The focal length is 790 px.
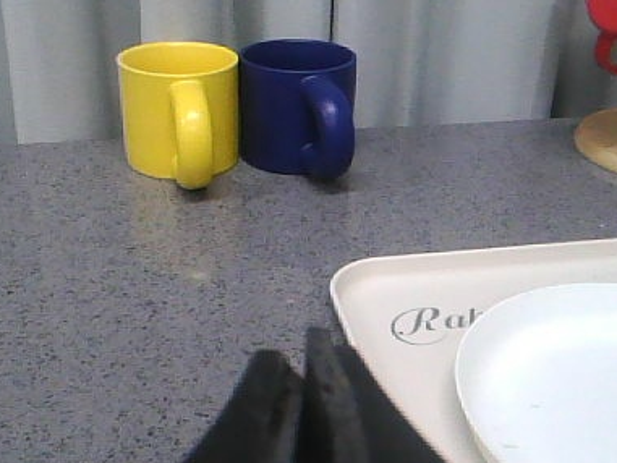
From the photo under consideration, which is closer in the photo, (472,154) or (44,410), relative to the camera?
(44,410)

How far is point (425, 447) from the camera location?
0.087 m

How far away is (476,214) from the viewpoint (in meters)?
0.541

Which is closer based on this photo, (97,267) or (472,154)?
(97,267)

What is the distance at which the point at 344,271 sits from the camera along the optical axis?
1.467ft

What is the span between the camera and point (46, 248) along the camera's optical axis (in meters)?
0.491

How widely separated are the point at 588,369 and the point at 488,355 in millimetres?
50

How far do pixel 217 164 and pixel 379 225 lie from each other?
137mm

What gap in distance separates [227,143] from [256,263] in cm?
14.0

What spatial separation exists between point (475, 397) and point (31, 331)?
227mm

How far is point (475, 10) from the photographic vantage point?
65.5 cm

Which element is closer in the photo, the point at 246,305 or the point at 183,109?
the point at 246,305

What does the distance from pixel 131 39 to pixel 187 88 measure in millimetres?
129

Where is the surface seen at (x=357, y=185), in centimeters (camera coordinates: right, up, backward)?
(3.6, 3.4, -58.1)

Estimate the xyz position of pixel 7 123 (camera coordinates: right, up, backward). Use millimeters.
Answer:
(-247, 88, -651)

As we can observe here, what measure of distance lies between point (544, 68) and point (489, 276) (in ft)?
0.959

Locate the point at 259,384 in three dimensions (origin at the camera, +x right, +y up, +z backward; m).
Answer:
(-0.006, -0.020, -0.106)

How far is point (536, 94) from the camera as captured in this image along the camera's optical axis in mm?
698

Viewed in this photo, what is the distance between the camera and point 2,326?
418mm

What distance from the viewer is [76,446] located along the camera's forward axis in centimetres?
34.2

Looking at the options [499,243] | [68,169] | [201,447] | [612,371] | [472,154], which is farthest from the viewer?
[472,154]

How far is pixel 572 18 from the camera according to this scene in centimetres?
68.2

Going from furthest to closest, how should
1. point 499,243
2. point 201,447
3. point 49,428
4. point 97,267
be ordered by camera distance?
point 499,243
point 97,267
point 49,428
point 201,447
